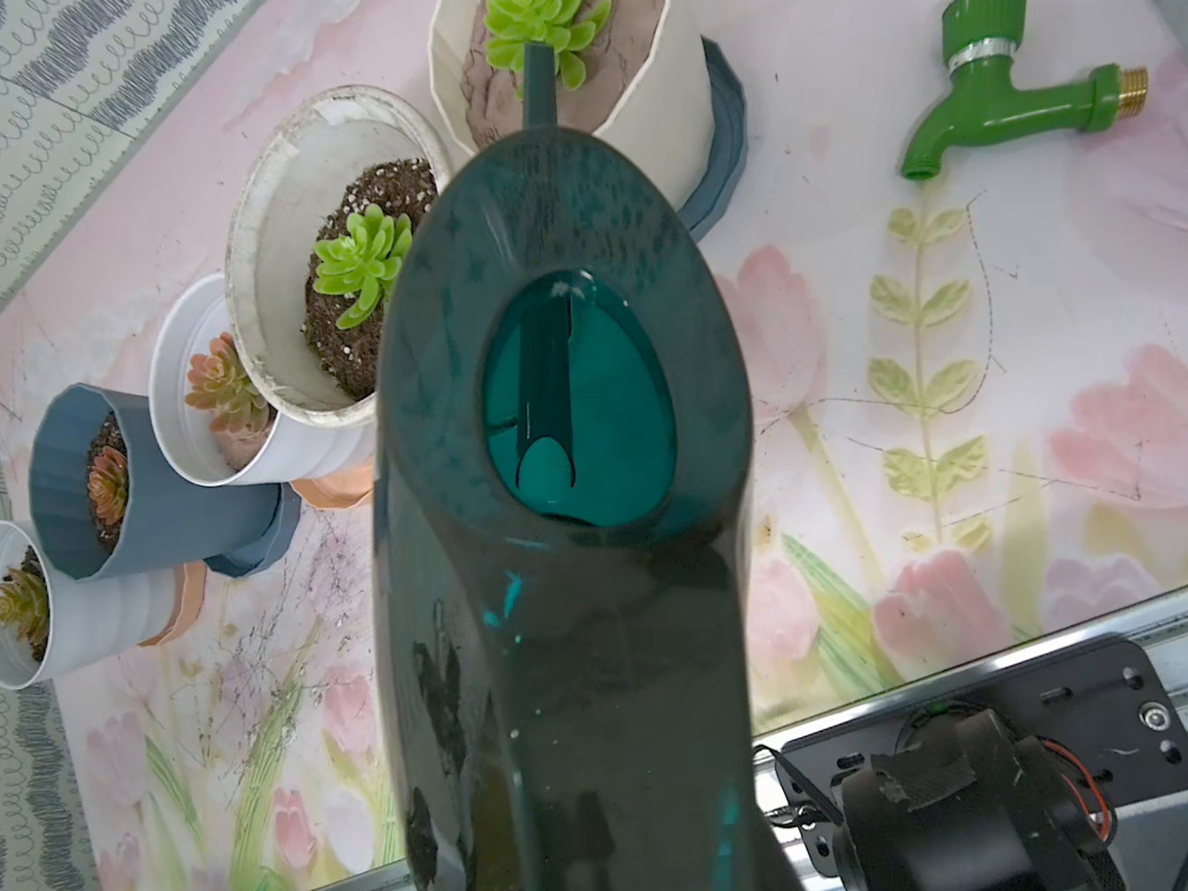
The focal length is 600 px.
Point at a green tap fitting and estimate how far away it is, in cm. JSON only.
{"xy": [987, 113], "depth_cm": 31.0}
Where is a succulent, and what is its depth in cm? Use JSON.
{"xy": [360, 257], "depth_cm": 32.4}
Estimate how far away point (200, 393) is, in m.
0.383
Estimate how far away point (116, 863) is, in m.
0.634
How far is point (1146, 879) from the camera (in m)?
0.300
